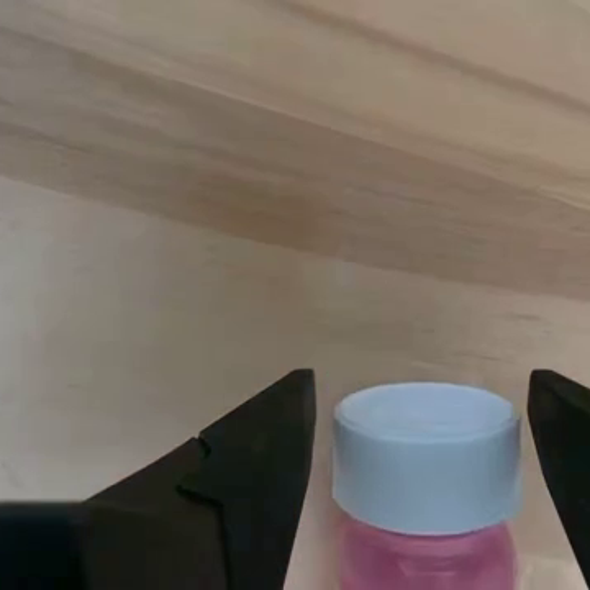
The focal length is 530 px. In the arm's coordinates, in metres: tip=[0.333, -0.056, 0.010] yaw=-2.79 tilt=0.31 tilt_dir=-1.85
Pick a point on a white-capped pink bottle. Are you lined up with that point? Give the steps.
White-capped pink bottle: pixel (426, 476)
Going straight down, the gripper lands at: (428, 388)
Error right in the image ≈ -0.004 m
Error up in the image ≈ -0.011 m
Image right, in the arm's axes = (cos(yaw), sin(yaw)) = (cos(-2.79), sin(-2.79)) = (-0.939, -0.344)
Image up, in the arm's axes = (-sin(yaw), cos(yaw)) = (0.344, -0.939)
Move = error right * image right + error up * image up = -0.004 * (-0.939, -0.344) + (-0.011) * (0.344, -0.939) = (0.000, 0.012) m
Goal = tip + move = (0.333, -0.056) + (0.000, 0.012) = (0.333, -0.044) m
Length of the move = sqrt(0.000^2 + 0.012^2) = 0.012 m
Lined up (within 0.02 m)? 0.012 < 0.02, so yes
